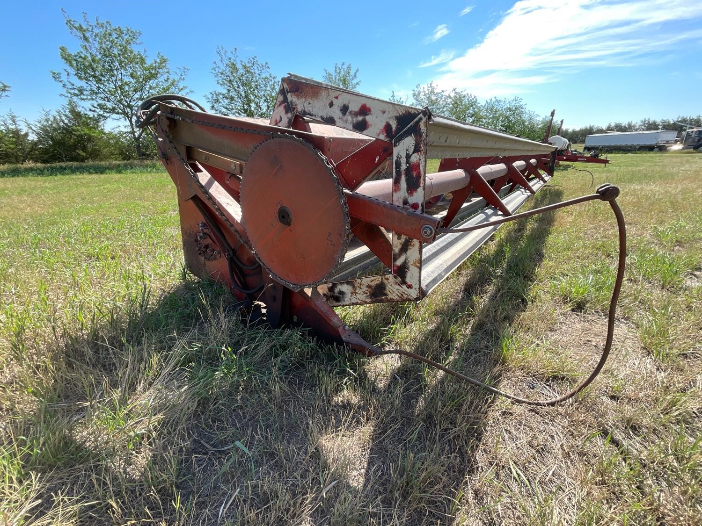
1. What distance is the metal tube at column 440, row 180 from the camera at? Answer in m. A rough figure will do. Return JSON.
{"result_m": 3.7}
